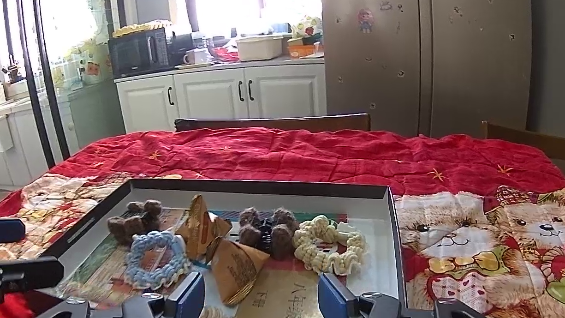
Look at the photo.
Prompt: After the cream scrunchie seen at 319,229 and the blue scrunchie seen at 138,277 trade places, the blue scrunchie seen at 138,277 ends up on which side of where it started in the image, left or right? Answer in JSON.
Response: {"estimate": "right"}

Prompt: With the photo rotated by one half turn, is the cream scrunchie seen at 319,229 to the right or left of the blue scrunchie seen at 138,277? Answer in JSON.
Response: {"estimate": "left"}

